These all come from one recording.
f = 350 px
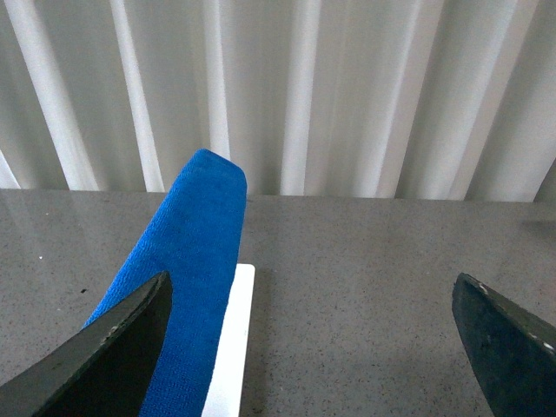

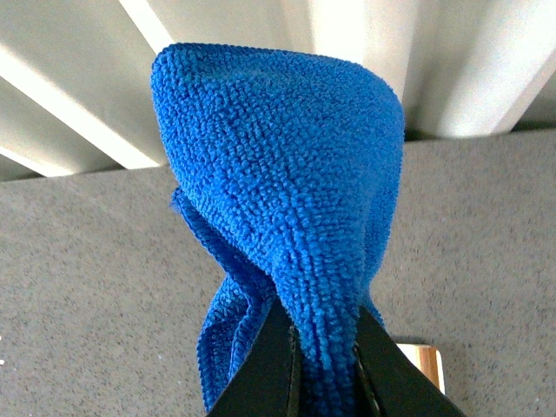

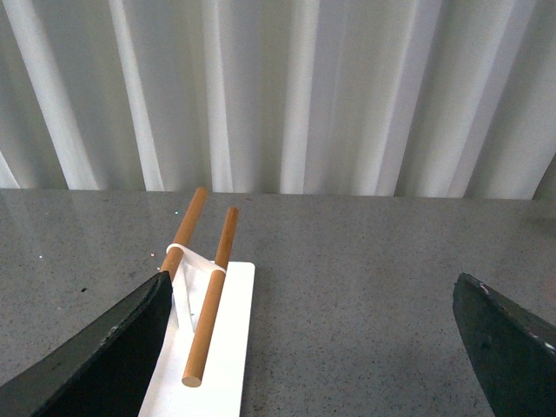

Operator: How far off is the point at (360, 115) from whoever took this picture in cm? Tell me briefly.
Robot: Depth: 65.4 cm.
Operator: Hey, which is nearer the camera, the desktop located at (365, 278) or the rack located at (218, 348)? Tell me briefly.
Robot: The closer one is the rack.
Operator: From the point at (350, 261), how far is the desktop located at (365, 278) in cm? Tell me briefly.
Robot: Best guess: 4.1 cm.
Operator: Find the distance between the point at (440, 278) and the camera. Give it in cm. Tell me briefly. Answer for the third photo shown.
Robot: Approximately 51.5 cm.
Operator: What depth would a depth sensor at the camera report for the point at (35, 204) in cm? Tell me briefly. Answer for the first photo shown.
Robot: 65.1 cm from the camera.
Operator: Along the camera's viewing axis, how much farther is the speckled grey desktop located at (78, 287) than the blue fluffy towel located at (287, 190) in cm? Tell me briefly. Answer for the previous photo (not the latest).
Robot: 35.4 cm behind.
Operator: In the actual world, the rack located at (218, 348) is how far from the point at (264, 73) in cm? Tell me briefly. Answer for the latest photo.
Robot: 45.4 cm or so.
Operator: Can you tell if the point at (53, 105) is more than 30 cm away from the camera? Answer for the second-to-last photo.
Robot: Yes.
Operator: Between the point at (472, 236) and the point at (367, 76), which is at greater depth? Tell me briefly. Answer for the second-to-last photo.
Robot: The point at (472, 236) is further.
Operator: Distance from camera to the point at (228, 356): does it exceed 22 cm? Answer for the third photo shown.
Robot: Yes.
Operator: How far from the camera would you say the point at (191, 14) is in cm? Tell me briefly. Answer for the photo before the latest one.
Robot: It's roughly 26.0 cm from the lens.
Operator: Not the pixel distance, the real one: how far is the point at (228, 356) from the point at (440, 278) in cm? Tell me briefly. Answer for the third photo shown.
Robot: Somewhere around 33.2 cm.
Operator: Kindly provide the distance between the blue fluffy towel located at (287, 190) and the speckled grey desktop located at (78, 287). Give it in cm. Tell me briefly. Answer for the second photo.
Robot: ~44.6 cm
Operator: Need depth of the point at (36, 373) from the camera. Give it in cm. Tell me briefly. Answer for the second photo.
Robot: 40.2 cm, roughly.
